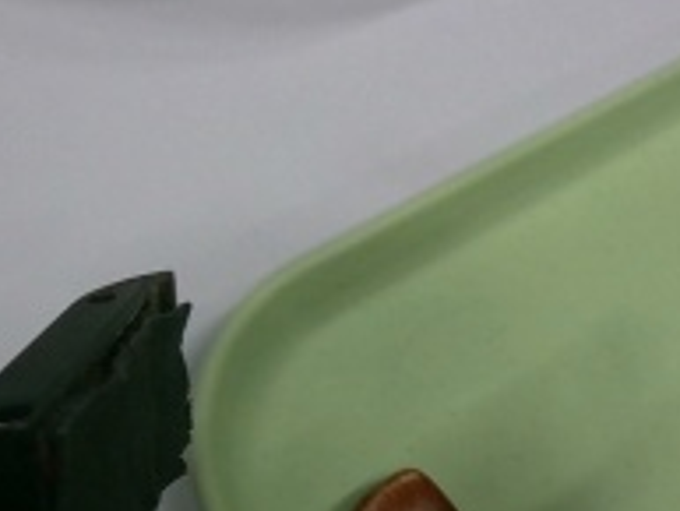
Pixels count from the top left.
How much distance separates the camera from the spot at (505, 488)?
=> 11.5 cm
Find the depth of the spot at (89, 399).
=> 7.1 cm
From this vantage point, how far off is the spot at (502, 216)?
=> 14.3 cm
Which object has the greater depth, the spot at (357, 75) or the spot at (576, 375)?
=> the spot at (357, 75)
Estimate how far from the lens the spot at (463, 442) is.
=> 11.9 cm
